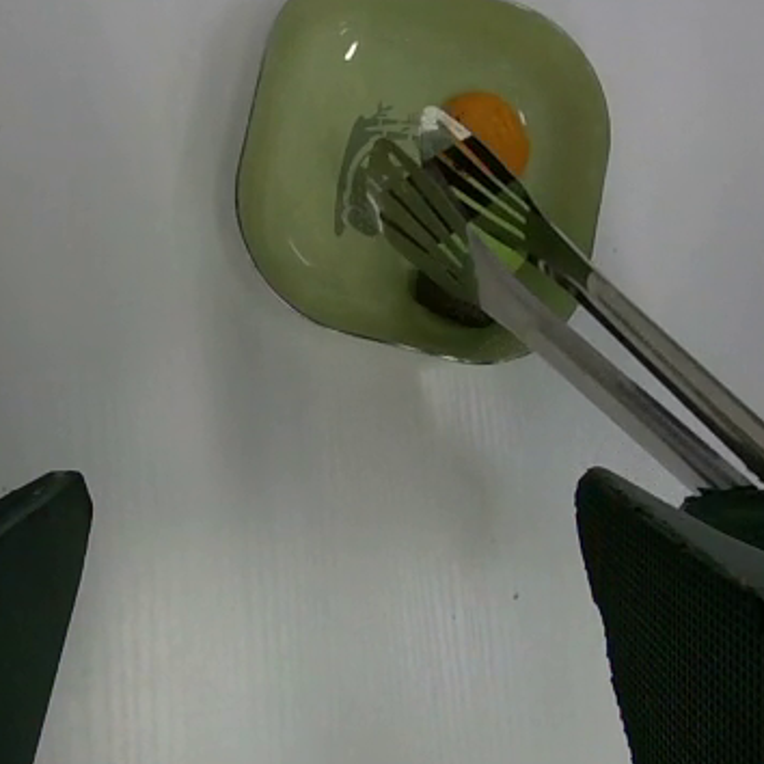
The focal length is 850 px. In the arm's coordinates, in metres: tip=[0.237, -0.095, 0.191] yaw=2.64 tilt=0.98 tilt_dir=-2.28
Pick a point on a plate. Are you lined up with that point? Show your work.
Plate: at (309, 229)
Spot straight below the gripper: (194, 472)
Offset right in the picture ≈ 0.041 m
Offset up in the picture ≈ 0.093 m
Picture right, in the arm's axes = (cos(yaw), sin(yaw)) = (cos(2.64), sin(2.64)) = (-0.877, 0.481)
Picture up, in the arm's axes = (-sin(yaw), cos(yaw)) = (-0.481, -0.877)
Move = offset right * picture right + offset up * picture up = 0.041 * (-0.877, 0.481) + 0.093 * (-0.481, -0.877) = (-0.081, -0.062) m
Goal = tip + move = (0.237, -0.095) + (-0.081, -0.062) = (0.156, -0.157) m
Distance to move = sqrt((-0.081)^2 + (-0.062)^2) = 0.102 m
Lined up (within 0.02 m)? 0.102 >= 0.02, so no
